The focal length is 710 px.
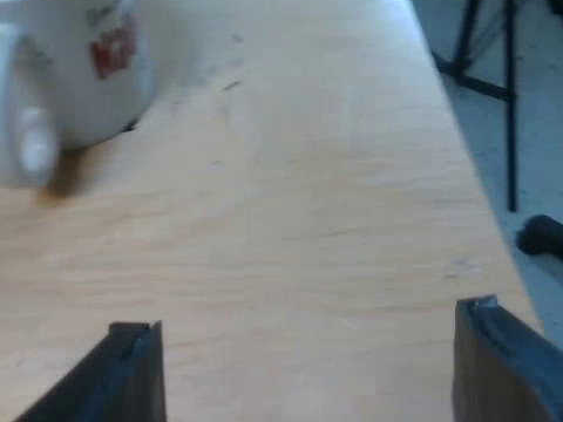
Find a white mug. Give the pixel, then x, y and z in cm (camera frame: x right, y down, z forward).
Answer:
(41, 31), at (-9.9, -7.4, 29.7)

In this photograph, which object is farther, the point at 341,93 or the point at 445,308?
the point at 341,93

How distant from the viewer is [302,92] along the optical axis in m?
0.379

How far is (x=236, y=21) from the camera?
411 mm

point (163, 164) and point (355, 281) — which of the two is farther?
point (163, 164)

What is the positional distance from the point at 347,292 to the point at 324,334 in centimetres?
2.2

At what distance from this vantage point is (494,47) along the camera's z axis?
1373mm

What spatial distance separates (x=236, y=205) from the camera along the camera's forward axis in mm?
338

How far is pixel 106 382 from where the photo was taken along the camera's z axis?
0.096 m

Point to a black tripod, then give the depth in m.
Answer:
(510, 36), 1.183 m

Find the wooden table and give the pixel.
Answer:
(294, 235)

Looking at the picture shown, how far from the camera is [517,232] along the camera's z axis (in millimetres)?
1180

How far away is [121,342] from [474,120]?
1266 millimetres

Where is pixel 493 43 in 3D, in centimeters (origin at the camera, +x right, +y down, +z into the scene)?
(40.8, -32.3, 137.9)

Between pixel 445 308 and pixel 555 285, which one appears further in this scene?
pixel 555 285

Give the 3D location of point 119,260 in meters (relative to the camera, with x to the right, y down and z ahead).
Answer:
(-0.073, 0.022, 0.324)

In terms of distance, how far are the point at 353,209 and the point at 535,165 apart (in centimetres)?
101.5

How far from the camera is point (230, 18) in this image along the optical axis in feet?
1.355

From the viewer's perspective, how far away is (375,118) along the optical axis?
36.6cm

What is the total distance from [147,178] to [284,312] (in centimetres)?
9.9
